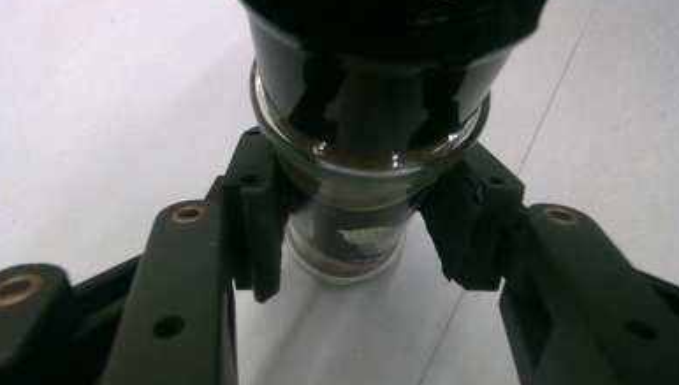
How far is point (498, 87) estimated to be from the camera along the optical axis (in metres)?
0.171

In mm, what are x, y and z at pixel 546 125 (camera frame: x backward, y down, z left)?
(-162, -28, -87)

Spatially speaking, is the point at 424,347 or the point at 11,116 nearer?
the point at 424,347

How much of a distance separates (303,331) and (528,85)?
0.142m

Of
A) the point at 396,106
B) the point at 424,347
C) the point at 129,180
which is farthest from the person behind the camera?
the point at 129,180

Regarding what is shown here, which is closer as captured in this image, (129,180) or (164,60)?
(129,180)

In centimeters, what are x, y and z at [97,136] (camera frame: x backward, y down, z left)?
(-15.0, -2.3, 9.8)

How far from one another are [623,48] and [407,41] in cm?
20.5

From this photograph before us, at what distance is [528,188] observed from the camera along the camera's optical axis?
148mm

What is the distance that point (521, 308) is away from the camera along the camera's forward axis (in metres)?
0.058

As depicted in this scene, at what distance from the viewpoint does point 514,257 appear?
0.200 ft

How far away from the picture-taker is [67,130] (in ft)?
0.495

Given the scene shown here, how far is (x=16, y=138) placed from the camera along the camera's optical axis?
148mm

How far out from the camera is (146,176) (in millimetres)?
144

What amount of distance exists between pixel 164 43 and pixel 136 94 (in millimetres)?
31

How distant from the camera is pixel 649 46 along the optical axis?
0.609ft

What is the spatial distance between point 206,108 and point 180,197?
0.138 ft

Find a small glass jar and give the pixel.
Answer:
(370, 157)
